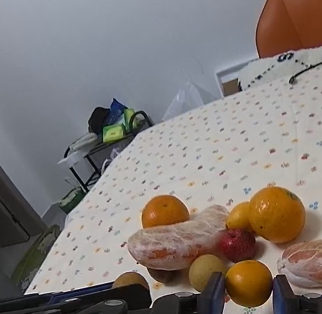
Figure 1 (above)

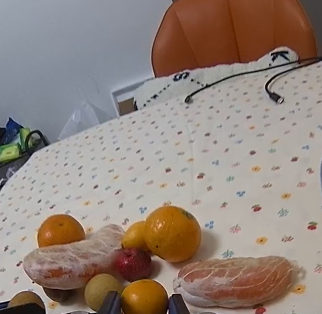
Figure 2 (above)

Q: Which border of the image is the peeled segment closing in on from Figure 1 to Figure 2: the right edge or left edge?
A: Left edge.
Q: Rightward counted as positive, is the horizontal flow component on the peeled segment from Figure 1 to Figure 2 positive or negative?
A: Negative.
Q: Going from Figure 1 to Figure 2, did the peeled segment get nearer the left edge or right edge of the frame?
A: Left edge.
